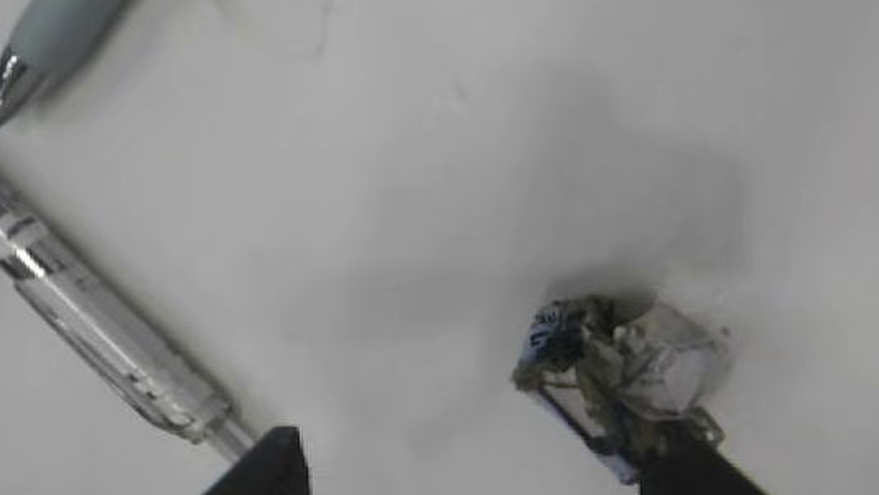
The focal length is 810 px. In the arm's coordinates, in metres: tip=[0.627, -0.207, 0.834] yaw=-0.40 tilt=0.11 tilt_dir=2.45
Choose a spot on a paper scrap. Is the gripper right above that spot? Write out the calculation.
Paper scrap: pixel (623, 376)
Where the gripper would land: (488, 320)
Error right in the image ≈ 0.025 m
Error up in the image ≈ 0.000 m
Image right, in the arm's axes = (cos(yaw), sin(yaw)) = (cos(-0.40), sin(-0.40)) = (0.921, -0.389)
Image up, in the arm's axes = (-sin(yaw), cos(yaw)) = (0.389, 0.921)
Move = error right * image right + error up * image up = 0.025 * (0.921, -0.389) + 0.000 * (0.389, 0.921) = (0.023, -0.010) m
Target = tip + move = (0.627, -0.207) + (0.023, -0.010) = (0.650, -0.217) m
Length of the move = sqrt(0.023^2 + (-0.010)^2) = 0.025 m
Lined up (within 0.02 m)? 0.025 >= 0.02, so no
